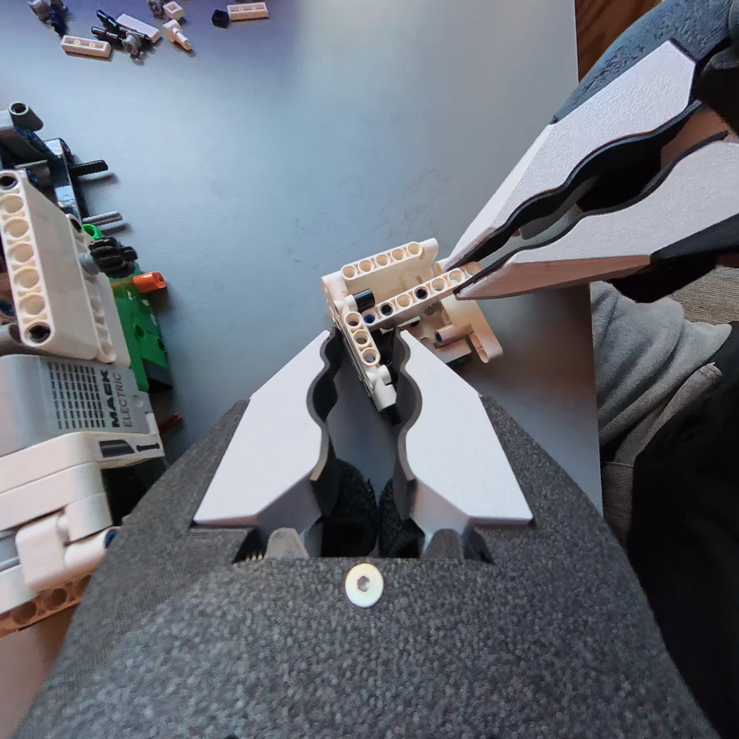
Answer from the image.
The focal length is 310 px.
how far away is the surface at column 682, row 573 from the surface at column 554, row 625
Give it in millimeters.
About 257 mm.
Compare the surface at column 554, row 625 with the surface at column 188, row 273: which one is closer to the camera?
The surface at column 554, row 625.
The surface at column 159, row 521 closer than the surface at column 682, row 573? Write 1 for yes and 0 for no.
1
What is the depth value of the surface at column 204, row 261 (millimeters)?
About 156 mm.
